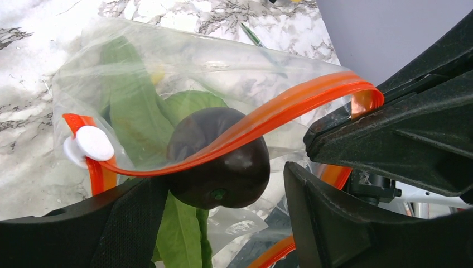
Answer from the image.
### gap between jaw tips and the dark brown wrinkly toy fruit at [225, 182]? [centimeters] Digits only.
3.2

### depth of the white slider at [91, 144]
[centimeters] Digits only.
9.9

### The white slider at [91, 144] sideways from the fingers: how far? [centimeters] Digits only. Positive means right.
-5.4

